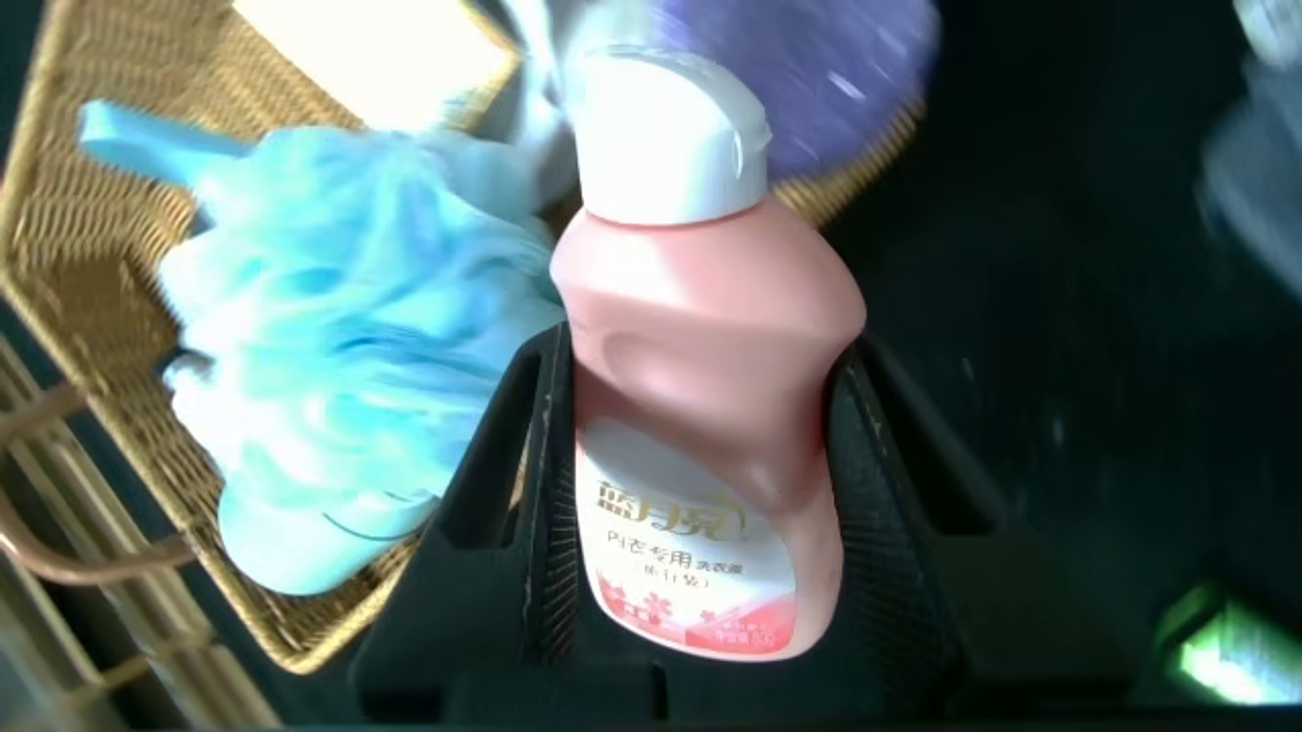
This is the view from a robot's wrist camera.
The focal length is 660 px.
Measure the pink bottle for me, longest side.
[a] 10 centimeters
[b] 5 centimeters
[a]
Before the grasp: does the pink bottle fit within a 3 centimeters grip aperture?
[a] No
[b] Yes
[a]
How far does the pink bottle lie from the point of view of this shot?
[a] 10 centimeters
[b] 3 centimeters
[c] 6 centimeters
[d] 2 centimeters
[a]
